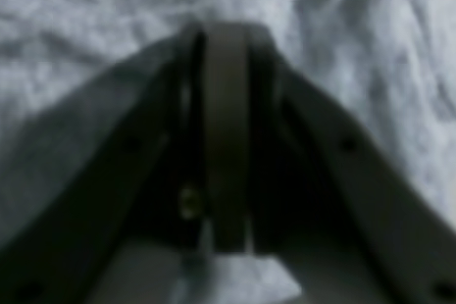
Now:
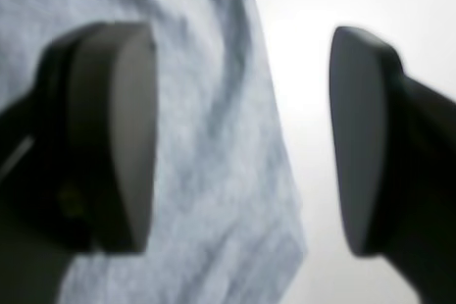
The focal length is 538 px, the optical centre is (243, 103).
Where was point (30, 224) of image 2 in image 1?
on the gripper
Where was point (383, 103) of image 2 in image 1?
on the gripper
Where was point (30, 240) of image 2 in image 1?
on the gripper
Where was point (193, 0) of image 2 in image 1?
out of view
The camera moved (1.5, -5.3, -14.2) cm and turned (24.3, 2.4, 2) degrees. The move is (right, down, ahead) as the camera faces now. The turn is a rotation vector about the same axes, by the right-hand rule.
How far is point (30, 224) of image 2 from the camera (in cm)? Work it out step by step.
In image 1: it moves with the camera, so can't triangulate
Estimated depth ≈ 8.2 cm
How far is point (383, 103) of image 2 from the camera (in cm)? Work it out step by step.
In image 1: it moves with the camera, so can't triangulate
Estimated depth ≈ 8.8 cm
